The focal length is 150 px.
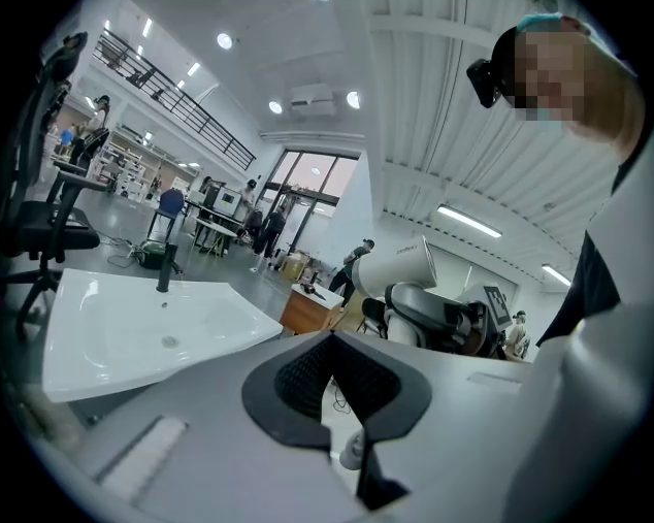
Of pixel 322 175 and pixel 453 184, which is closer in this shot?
pixel 453 184

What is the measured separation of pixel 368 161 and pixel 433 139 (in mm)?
923

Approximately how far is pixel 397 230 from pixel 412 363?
4.05 m

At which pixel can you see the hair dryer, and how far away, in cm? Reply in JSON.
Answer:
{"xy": [394, 273], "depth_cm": 17.6}

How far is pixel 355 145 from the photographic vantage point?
13.603ft

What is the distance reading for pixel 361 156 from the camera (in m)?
4.08

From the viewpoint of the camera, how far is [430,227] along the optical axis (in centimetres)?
335.5

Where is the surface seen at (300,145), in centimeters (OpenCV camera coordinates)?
(-98.2, -422.6, 484.1)

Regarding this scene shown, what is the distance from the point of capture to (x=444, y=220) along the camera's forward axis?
8.924 feet

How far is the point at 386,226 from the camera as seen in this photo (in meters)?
3.73

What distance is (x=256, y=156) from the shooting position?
5.21 m

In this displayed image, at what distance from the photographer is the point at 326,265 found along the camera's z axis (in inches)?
162.18

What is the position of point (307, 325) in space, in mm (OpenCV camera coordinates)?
(-168, 563, 1312)

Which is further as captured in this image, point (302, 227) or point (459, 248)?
point (302, 227)

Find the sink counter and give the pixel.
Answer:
(109, 326)

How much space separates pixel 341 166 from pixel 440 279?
447.3cm

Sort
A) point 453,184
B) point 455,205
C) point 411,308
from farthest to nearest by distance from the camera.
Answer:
1. point 455,205
2. point 453,184
3. point 411,308

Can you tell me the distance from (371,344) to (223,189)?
299.1cm

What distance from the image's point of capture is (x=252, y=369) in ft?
0.19
